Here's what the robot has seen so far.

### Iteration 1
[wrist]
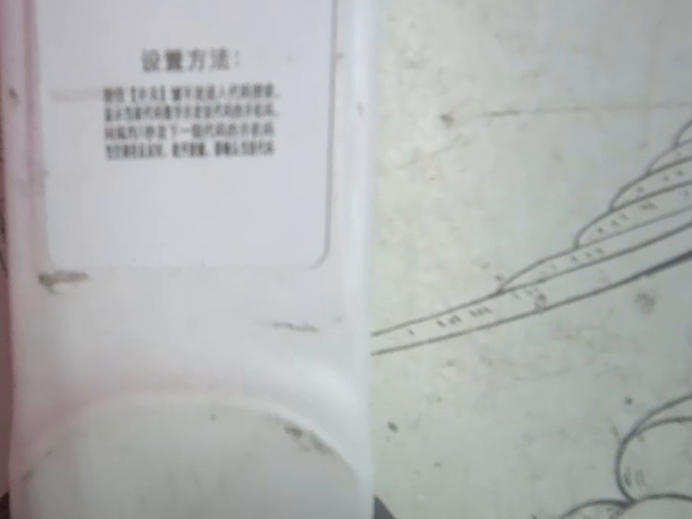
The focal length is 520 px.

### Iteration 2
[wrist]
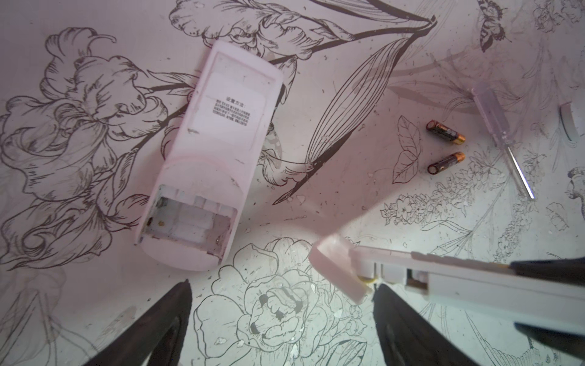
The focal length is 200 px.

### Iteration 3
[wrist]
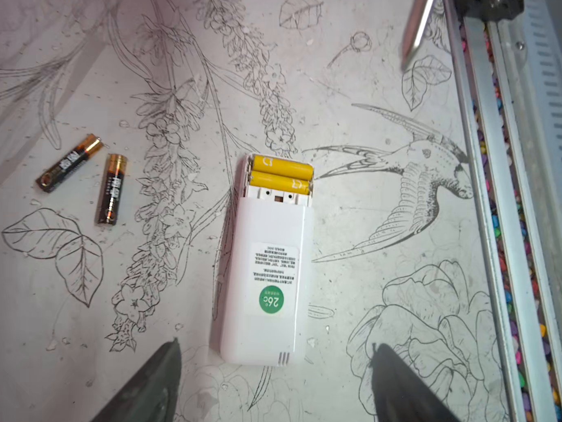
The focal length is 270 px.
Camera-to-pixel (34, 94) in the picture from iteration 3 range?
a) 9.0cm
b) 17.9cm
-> b
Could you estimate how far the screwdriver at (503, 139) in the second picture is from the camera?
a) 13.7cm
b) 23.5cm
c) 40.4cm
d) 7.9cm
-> b
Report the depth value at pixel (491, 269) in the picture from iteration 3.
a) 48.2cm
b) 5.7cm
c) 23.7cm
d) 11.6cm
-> c
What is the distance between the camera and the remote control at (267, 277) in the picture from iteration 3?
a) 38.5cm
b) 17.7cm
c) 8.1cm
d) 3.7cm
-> b
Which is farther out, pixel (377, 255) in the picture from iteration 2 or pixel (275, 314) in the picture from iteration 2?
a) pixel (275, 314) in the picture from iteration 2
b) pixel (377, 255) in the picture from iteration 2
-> a
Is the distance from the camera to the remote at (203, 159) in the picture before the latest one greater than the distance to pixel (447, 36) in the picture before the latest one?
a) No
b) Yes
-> a
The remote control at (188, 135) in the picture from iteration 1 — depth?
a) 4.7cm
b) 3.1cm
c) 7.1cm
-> c
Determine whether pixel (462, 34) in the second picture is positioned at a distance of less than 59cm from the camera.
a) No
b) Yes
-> b
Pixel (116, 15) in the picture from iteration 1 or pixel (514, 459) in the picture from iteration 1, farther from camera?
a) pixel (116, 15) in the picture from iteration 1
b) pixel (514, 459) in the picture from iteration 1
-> b
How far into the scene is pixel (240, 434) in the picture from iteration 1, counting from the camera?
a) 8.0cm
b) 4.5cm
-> a
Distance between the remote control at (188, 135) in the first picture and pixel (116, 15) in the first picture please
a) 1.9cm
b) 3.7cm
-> a
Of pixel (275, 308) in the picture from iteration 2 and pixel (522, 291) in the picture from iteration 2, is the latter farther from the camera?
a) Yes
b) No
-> b
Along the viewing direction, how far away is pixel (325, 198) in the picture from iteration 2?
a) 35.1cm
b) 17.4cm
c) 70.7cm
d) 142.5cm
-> b
